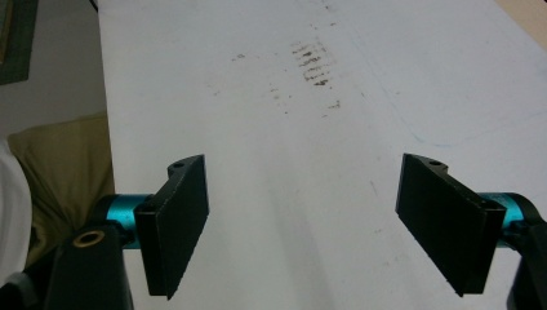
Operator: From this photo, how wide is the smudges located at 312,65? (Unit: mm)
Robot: Something like 35 mm.
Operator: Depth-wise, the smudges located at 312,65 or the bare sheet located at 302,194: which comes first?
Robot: The bare sheet.
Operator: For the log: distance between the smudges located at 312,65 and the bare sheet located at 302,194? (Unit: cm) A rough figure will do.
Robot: Roughly 16 cm in a straight line.
